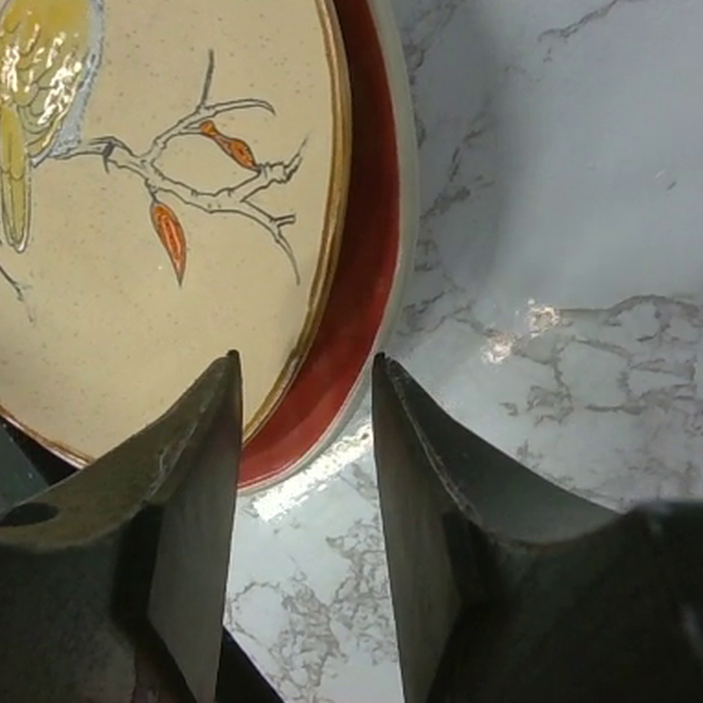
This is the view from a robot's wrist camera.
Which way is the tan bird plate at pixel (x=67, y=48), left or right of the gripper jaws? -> Left
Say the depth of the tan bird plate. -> 17.9 centimeters
